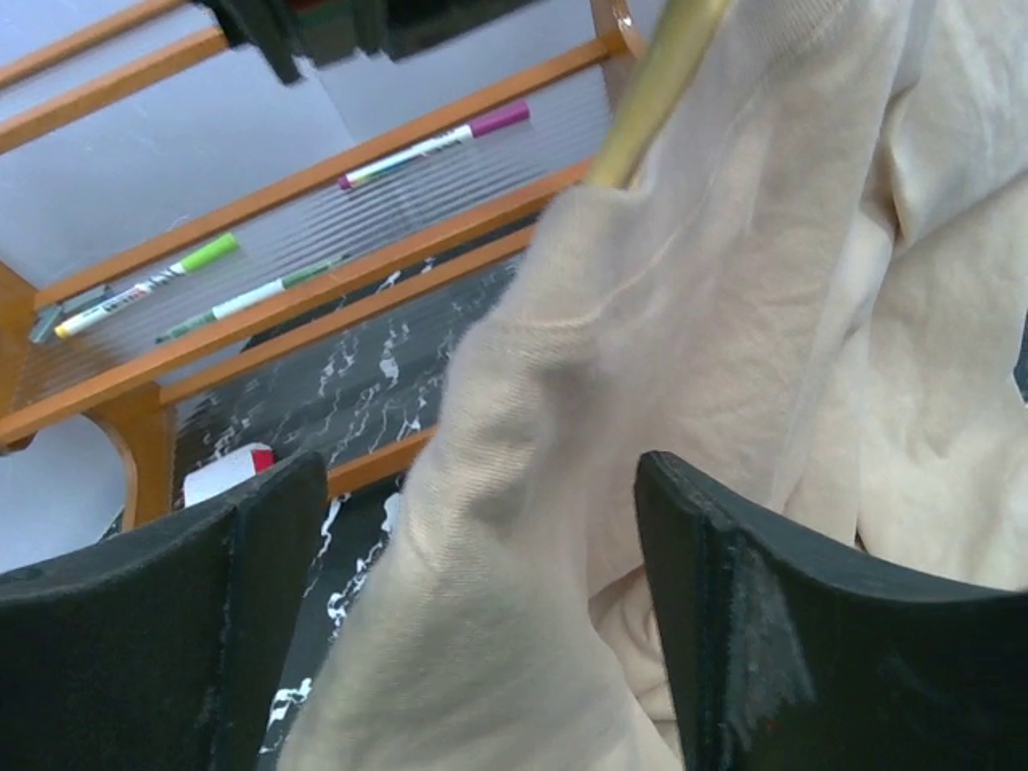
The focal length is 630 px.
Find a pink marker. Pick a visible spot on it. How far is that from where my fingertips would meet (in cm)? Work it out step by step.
Where the fingertips would meet: pixel (480, 462), depth ≈ 14.9 cm
Pink marker: pixel (511, 113), depth ≈ 43.2 cm
Ahead = object depth − fingertip depth = 43.2 − 14.9 = 28.3 cm
Right of the fingertips ≈ 0.6 cm
Down from the fingertips ≈ -20.8 cm
Distance = √(ahead² + right² + down²) = √(28.3² + 0.6² + (-20.8)²) = 35.1 cm
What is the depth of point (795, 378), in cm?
21.7
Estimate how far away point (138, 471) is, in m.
0.516
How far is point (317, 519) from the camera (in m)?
0.138
